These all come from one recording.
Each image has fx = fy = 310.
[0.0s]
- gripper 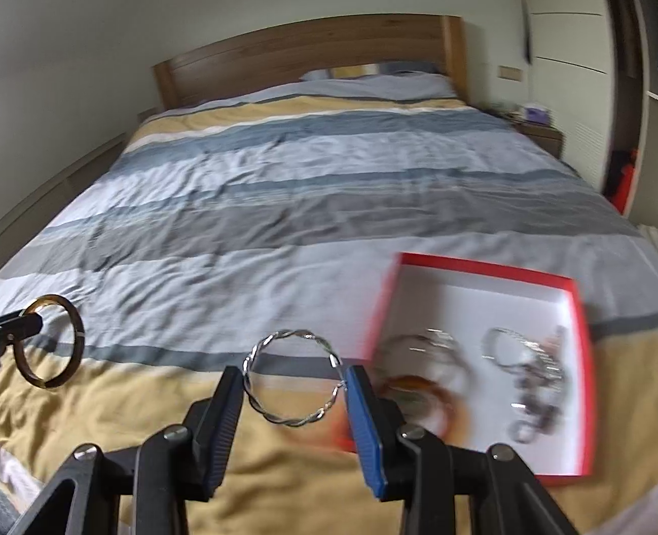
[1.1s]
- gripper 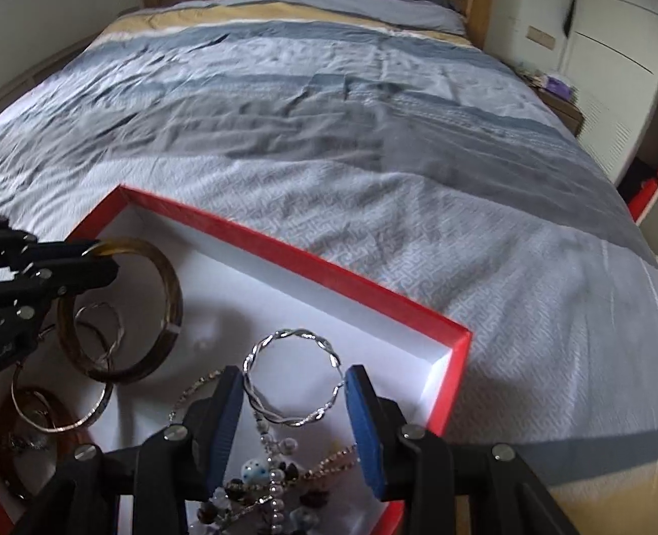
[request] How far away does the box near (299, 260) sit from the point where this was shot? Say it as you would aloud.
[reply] Thirteen centimetres
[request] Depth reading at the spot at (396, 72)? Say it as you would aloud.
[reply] Forty-four centimetres
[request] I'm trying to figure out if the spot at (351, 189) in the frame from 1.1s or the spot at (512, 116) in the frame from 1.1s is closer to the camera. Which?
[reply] The spot at (351, 189) in the frame from 1.1s
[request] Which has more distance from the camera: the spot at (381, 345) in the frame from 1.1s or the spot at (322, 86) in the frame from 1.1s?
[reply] The spot at (322, 86) in the frame from 1.1s
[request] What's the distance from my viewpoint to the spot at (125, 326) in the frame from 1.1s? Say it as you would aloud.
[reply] Fourteen centimetres
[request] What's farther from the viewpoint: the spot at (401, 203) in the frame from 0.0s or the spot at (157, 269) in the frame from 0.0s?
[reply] The spot at (401, 203) in the frame from 0.0s
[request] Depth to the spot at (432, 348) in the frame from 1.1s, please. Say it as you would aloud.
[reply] Twelve centimetres
